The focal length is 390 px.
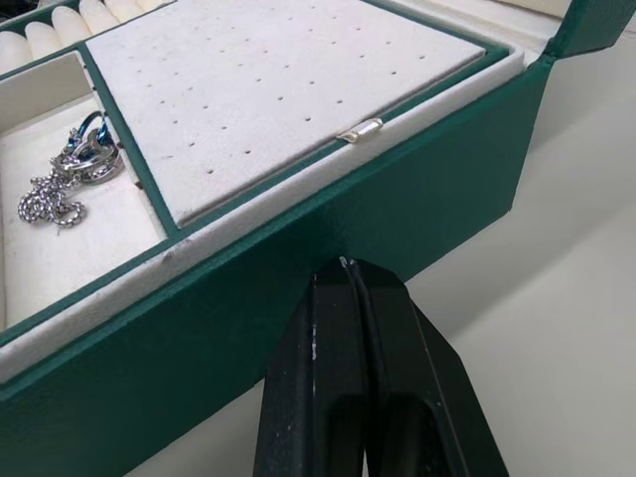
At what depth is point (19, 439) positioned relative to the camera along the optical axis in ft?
0.268

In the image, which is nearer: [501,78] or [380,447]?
[380,447]

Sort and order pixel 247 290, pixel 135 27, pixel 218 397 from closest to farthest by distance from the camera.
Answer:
pixel 247 290 < pixel 218 397 < pixel 135 27

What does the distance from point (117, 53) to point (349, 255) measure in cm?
14.1

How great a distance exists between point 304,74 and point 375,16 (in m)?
0.038

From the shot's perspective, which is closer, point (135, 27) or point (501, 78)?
point (501, 78)

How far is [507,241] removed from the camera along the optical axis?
0.444ft

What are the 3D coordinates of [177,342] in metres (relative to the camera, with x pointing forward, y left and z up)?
(0.089, 0.032, -0.024)

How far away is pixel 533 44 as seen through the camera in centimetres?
10.2

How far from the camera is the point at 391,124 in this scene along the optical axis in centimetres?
8.9

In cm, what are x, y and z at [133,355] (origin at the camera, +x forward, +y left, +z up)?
(8.4, 4.0, -2.6)

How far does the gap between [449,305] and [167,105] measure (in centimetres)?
11.3

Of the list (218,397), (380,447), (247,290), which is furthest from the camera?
(218,397)

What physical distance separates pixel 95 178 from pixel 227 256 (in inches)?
5.16

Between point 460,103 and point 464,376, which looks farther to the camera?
point 460,103

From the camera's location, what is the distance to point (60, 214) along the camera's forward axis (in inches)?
6.70

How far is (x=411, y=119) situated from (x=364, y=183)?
0.063ft

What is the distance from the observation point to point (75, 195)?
177 mm

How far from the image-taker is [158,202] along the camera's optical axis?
0.093 metres

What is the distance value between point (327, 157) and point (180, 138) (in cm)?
4.9

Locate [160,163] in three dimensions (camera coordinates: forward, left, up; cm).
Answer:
(10.4, 4.2, 2.0)

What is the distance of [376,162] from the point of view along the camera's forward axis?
91 millimetres

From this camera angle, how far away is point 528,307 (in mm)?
121
